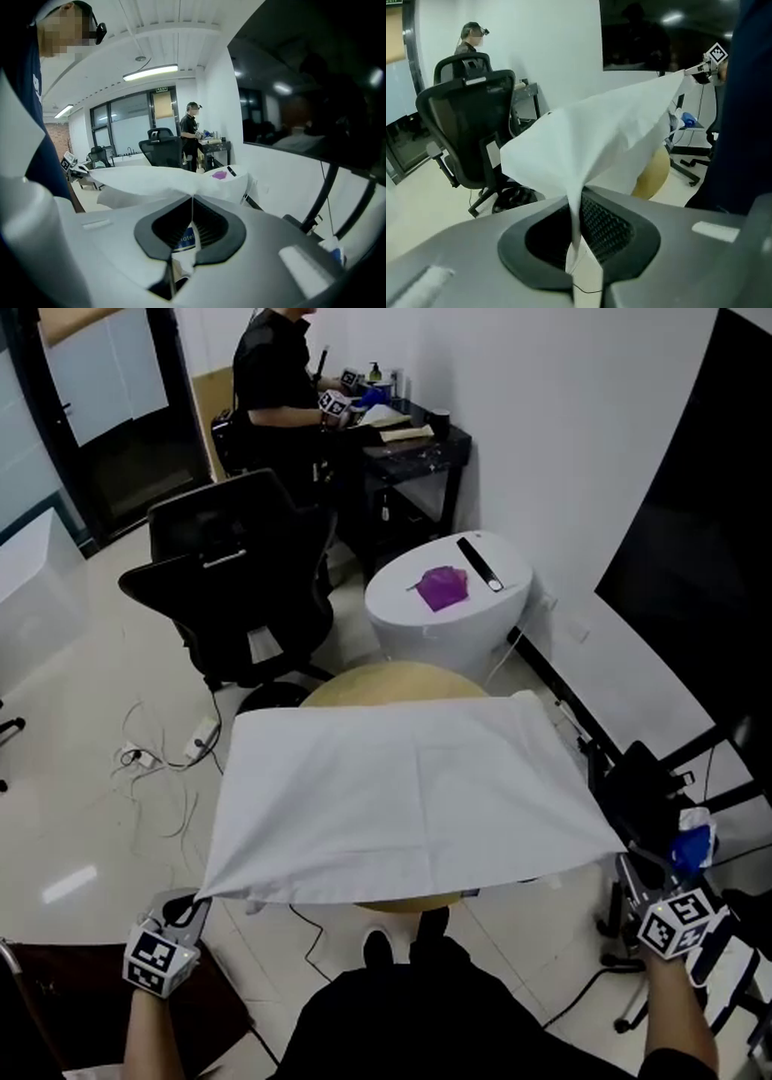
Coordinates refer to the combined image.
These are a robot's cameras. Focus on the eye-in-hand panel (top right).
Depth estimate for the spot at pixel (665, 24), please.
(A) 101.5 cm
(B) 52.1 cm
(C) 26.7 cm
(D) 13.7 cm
B
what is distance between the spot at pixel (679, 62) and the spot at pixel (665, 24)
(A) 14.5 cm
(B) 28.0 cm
B
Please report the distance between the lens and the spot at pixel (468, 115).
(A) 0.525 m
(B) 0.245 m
A
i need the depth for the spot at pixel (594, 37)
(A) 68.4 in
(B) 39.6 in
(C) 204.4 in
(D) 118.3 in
B
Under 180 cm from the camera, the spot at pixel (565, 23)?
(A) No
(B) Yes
B
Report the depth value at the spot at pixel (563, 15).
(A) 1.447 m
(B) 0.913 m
B
